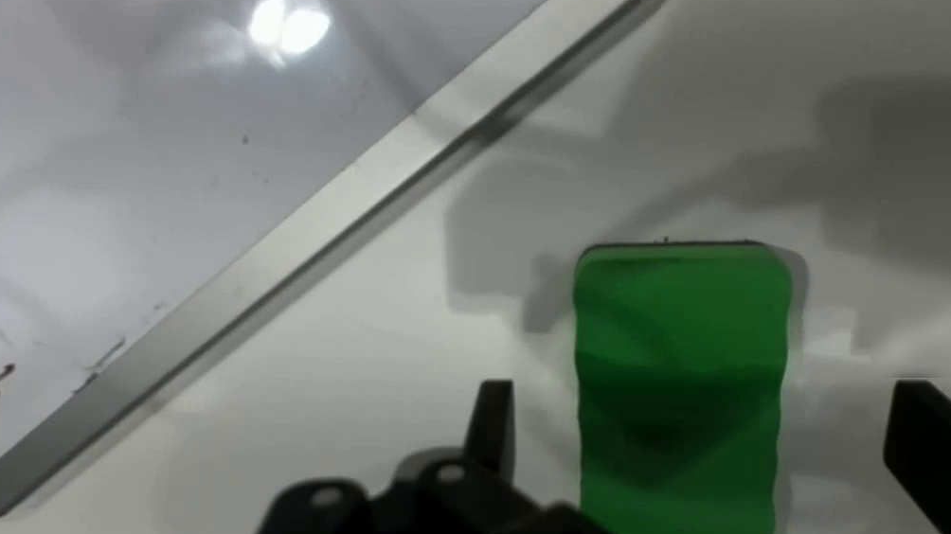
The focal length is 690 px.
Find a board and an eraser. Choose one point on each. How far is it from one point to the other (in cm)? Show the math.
Board: pixel (145, 194), depth ≈ 18.8 cm
Eraser: pixel (682, 317), depth ≈ 17.5 cm
Offset across the image ≈ 14.7 cm
Depth offset = 18.8 − 17.5 = 1.3 cm
Distance = √(offset across the image² + depth offset²) = √(14.7² + 1.3²) = 14.8 cm
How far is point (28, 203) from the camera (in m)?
0.191
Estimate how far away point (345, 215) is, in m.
0.185
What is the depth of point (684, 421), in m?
0.181
